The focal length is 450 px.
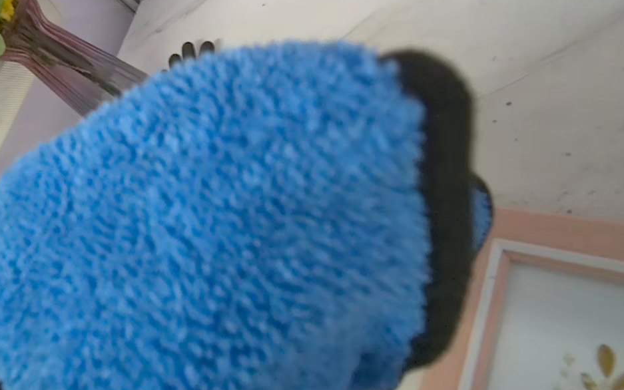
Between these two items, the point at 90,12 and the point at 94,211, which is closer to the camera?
the point at 94,211

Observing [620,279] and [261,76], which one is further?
[620,279]

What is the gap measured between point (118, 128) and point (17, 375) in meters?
0.04

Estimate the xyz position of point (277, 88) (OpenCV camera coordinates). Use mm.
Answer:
(-5, -14, 63)

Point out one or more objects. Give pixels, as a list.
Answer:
- cloth (206, 251)

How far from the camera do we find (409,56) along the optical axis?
0.07 metres

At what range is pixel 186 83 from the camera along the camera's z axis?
0.206ft

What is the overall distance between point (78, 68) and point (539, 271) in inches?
18.53

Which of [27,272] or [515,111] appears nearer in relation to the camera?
[27,272]

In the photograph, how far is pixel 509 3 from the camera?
14.56 inches

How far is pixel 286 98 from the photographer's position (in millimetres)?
63

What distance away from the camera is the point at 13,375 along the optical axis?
6.1cm

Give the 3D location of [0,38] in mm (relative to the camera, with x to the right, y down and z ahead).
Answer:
(-317, -150, 387)

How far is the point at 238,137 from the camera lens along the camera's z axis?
6.2 centimetres

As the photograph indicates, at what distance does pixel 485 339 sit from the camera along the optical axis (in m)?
0.29

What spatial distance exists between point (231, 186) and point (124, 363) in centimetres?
2.8

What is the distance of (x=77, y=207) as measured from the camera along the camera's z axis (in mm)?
63

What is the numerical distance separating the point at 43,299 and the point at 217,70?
0.140 ft
